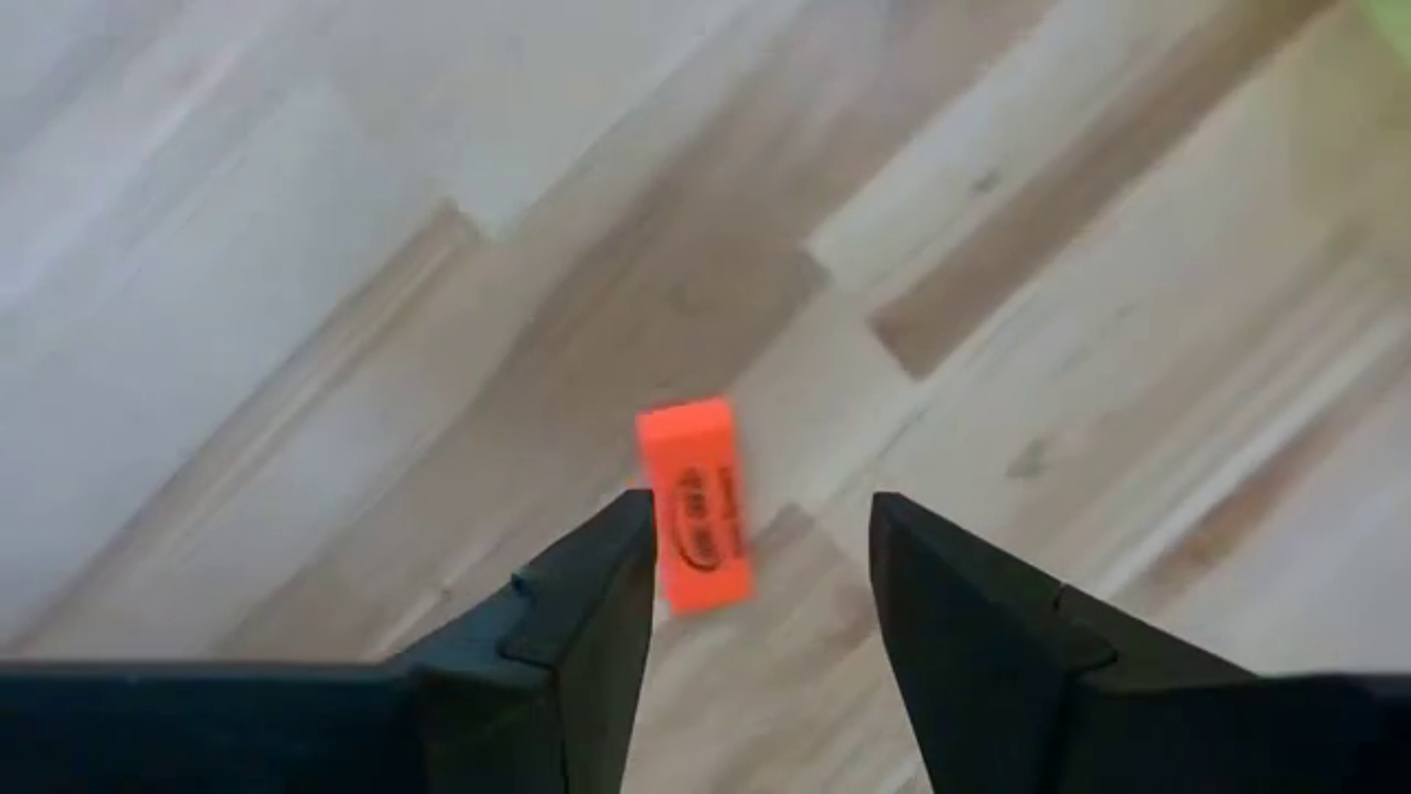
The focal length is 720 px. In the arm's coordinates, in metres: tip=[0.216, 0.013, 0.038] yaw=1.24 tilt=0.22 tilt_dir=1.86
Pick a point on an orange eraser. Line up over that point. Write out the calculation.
Orange eraser: pixel (688, 431)
Where the gripper would land: (711, 433)
Error right in the image ~ -0.006 m
Error up in the image ~ 0.001 m
Image right, in the arm's axes = (cos(yaw), sin(yaw)) = (cos(1.24), sin(1.24)) = (0.325, 0.946)
Image up, in the arm's axes = (-sin(yaw), cos(yaw)) = (-0.946, 0.325)
Move = error right * image right + error up * image up = -0.006 * (0.325, 0.946) + 0.001 * (-0.946, 0.325) = (-0.003, -0.005) m
Target = tip + move = (0.216, 0.013) + (-0.003, -0.005) = (0.213, 0.008) m
Distance to move = sqrt((-0.003)**2 + (-0.005)**2) = 0.006 m
Lined up to begin with (within 0.02 m)? 0.006 < 0.02, so yes
